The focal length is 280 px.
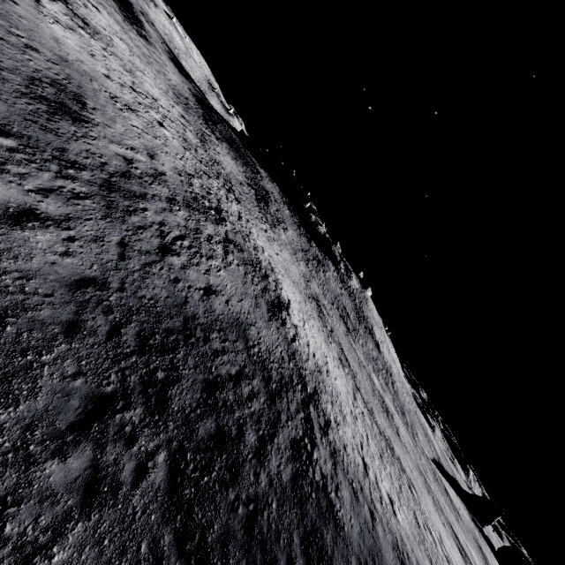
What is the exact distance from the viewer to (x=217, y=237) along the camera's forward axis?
20.6 m

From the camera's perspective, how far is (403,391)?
241ft

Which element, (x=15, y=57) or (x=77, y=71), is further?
(x=77, y=71)

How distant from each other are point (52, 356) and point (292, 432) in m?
10.4

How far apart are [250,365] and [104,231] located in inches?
343

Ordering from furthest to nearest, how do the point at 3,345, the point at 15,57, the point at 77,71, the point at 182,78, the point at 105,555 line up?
1. the point at 182,78
2. the point at 77,71
3. the point at 15,57
4. the point at 3,345
5. the point at 105,555

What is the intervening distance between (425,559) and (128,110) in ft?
117

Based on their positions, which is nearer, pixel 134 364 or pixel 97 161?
pixel 134 364

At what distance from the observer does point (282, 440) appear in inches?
493

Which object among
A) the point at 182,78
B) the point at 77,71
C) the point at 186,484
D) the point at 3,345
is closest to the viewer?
the point at 3,345

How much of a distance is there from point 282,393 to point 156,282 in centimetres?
853

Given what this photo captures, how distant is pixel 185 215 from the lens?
59.5 ft

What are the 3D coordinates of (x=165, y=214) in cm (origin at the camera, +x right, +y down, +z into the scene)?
(-664, -388, 1603)

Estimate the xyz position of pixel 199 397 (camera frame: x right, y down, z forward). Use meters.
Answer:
(-3.02, 4.16, 10.21)

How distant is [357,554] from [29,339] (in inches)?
571

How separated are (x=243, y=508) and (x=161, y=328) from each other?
661cm

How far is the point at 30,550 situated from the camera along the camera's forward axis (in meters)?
5.09

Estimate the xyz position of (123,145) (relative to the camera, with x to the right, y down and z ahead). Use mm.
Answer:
(-9254, -7972, 16406)

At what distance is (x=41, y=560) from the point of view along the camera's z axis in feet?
16.8

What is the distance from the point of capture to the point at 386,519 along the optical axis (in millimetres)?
15977

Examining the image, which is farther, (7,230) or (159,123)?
(159,123)

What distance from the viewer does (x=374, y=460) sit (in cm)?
2114

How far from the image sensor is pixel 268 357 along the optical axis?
16.1 m
